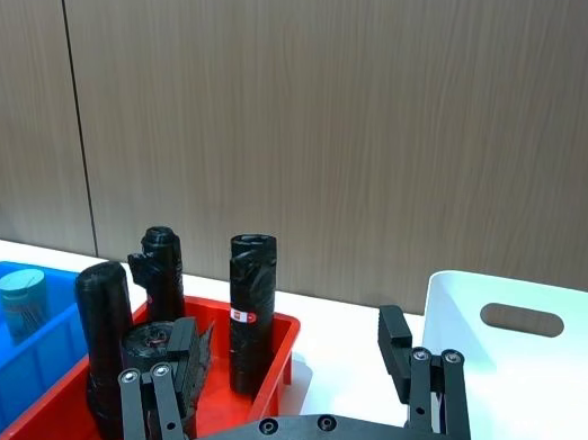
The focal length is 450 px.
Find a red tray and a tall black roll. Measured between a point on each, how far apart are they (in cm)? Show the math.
Red tray: at (56, 427), depth ≈ 36.4 cm
Tall black roll: at (254, 253), depth ≈ 41.7 cm
Offset across the image ≈ 21.1 cm
Depth offset = 41.7 - 36.4 = 5.3 cm
Total distance = √(offset across the image² + depth offset²) = √(21.1² + 5.3²) = 21.8 cm
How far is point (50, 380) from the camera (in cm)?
45.5
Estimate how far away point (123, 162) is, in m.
0.669
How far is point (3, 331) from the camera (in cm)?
54.7
